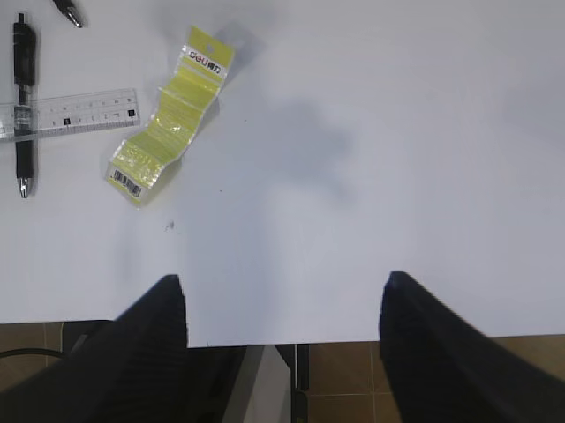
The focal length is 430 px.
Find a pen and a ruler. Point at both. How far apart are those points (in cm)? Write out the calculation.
Pen: at (24, 35), depth ≈ 34.5 cm
Ruler: at (81, 114), depth ≈ 35.0 cm
Gap across the image ≈ 7.5 cm
Depth gap = 35.0 - 34.5 = 0.5 cm
Distance = √(gap across the image² + depth gap²) = √(7.5² + 0.5²) = 7.5 cm
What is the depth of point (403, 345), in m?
0.101
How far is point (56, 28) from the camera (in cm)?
35.3
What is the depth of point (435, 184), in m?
0.338
